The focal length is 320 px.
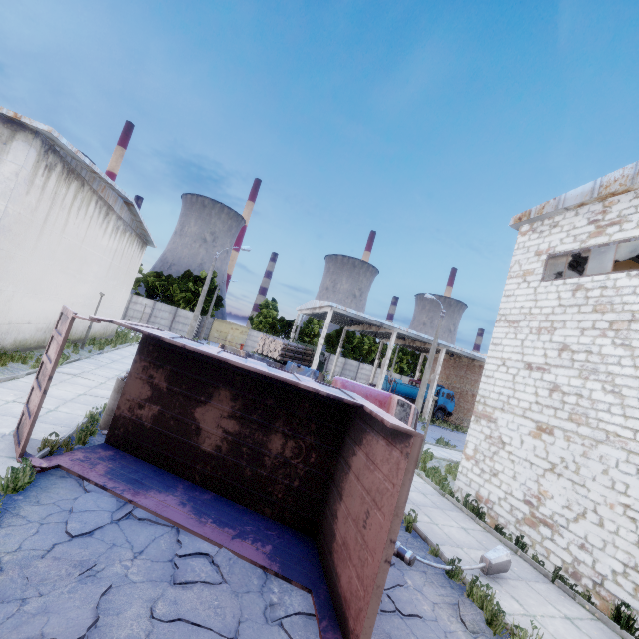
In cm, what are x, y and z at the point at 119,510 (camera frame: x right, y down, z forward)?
(-362, 346, 578)

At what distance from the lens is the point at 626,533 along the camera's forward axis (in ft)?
24.0

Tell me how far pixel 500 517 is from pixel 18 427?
13273mm

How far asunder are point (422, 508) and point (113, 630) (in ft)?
29.0

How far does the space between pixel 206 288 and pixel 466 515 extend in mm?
22331

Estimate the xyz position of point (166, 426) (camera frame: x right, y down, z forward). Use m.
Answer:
(-3.61, 2.53, 7.53)

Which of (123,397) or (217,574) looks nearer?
(217,574)

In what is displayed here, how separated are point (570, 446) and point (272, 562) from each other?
856 centimetres

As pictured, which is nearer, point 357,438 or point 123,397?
point 357,438

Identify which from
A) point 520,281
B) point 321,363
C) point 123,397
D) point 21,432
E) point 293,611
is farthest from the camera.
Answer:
point 321,363

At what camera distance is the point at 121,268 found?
22.0 metres

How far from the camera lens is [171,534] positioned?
557cm

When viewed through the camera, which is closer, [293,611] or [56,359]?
[293,611]

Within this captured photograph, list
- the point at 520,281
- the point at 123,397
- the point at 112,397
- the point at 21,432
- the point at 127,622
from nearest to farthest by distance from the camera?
the point at 127,622 → the point at 21,432 → the point at 123,397 → the point at 112,397 → the point at 520,281

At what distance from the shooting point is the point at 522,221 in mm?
12648

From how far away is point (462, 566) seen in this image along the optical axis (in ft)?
22.6

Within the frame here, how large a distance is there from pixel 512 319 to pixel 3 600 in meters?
14.1

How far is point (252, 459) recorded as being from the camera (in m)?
7.00

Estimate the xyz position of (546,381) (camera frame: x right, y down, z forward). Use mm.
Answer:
(7170, 1970, 10086)

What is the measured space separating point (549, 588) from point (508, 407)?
490 cm

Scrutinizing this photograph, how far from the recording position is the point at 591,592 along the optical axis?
756 cm

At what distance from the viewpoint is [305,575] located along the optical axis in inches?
212

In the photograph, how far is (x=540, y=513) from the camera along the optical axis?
9086mm
